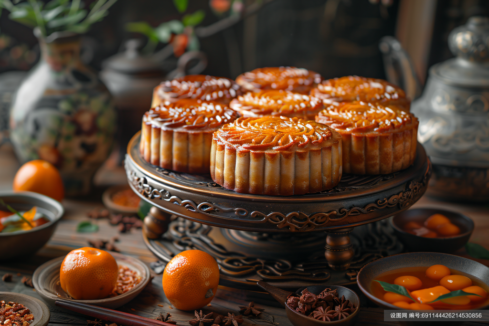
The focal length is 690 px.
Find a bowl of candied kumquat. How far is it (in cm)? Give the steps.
Position in the image: (432, 229)
Edges: (391, 226), (471, 232)
Span in pixels = sqrt((471 - 391)^2 + (232 - 226)^2) = 80 px
Physical span ≈ 7.2 cm
Depth = focal length * physical span / span in pixels = 690 * 7.2 / 80 = 62.1 cm
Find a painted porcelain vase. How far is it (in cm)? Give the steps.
Position in the image: (63, 114)
Edges: (53, 33), (75, 194)
Span in pixels = sqrt((75 - 53)^2 + (194 - 33)^2) = 162 px
Physical span ≈ 16.5 cm
Depth = focal length * physical span / span in pixels = 690 * 16.5 / 162 = 70.3 cm
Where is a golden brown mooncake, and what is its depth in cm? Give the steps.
Position in the image: (276, 156)
Edges: (211, 154), (340, 157)
Span in pixels = sqrt((340 - 211)^2 + (157 - 154)^2) = 129 px
Physical span ≈ 9.6 cm
Depth = focal length * physical span / span in pixels = 690 * 9.6 / 129 = 51.3 cm
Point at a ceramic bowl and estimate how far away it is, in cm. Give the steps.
Position in the image: (56, 291)
Edges: (32, 283), (148, 281)
Span in pixels = sqrt((148 - 32)^2 + (283 - 281)^2) = 116 px
Physical span ≈ 9.2 cm
Depth = focal length * physical span / span in pixels = 690 * 9.2 / 116 = 54.7 cm
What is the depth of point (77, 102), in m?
0.695
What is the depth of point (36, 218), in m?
0.609
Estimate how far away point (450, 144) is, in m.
0.698
